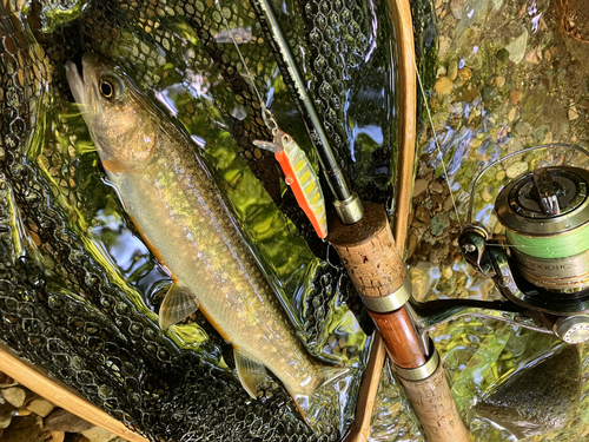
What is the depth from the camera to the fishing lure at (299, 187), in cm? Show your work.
Opposite edges: (257, 140), (326, 237)
Physical size parallel to the image plane ≈ 5.1 cm
Size in the image = sqrt((326 - 257)^2 + (237 - 140)^2) = 119 px
Focal length ≈ 500 px
Distance = focal length * physical size / size in the image = 500 * 5.1 / 119 = 21.4 cm
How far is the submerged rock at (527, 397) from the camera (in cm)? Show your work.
Opposite edges: (476, 412), (579, 353)
Physical size parallel to the image plane ≈ 8.3 cm
Size in the image = sqrt((579 - 476)^2 + (412 - 353)^2) = 119 px
Distance = focal length * physical size / size in the image = 500 * 8.3 / 119 = 34.9 cm
